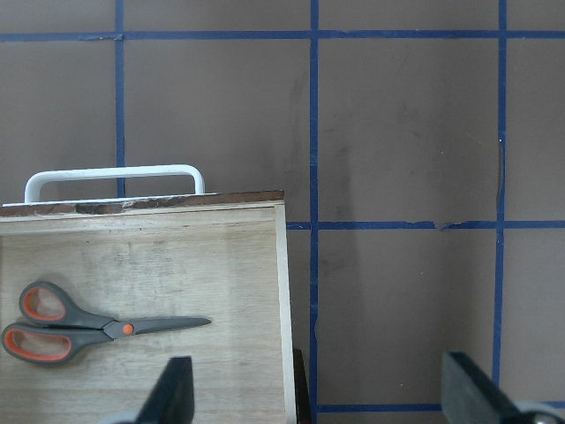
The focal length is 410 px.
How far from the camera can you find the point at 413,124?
20.16 inches

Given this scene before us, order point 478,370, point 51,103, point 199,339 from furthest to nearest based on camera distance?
point 51,103
point 199,339
point 478,370

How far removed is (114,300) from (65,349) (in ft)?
0.209

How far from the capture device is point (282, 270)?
1.211ft

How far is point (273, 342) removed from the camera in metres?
0.402

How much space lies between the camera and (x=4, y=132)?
50.6 cm

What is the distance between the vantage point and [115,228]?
1.317ft

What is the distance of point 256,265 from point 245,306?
4.2cm

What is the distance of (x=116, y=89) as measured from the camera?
0.505 meters

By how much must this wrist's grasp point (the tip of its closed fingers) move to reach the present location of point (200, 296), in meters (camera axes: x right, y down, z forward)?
(-0.094, 0.024, 0.244)

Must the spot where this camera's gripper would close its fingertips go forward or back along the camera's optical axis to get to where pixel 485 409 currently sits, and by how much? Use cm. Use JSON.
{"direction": "back", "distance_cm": 4.7}

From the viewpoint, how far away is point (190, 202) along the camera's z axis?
346 millimetres

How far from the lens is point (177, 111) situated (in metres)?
0.508

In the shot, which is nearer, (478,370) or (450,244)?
(478,370)

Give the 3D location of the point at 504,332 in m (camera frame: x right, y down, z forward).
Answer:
(0.287, 0.154, 0.531)

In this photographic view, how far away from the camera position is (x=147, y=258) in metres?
0.407

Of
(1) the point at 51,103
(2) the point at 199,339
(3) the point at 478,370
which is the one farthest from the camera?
(1) the point at 51,103

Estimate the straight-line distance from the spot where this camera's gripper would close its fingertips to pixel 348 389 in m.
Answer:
0.415

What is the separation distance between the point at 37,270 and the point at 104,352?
0.345 ft

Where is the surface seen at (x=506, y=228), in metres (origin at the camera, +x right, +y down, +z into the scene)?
(0.284, 0.019, 0.522)

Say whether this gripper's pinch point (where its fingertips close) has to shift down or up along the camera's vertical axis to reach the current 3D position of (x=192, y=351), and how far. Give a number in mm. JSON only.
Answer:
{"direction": "down", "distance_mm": 77}

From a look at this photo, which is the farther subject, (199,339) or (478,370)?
(199,339)

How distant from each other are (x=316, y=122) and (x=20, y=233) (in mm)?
344

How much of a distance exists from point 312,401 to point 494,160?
0.386 metres

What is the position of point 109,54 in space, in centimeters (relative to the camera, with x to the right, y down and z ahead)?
(-21.4, -19.5, 50.2)

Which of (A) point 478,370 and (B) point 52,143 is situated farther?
(B) point 52,143

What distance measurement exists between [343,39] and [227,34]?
5.64 inches
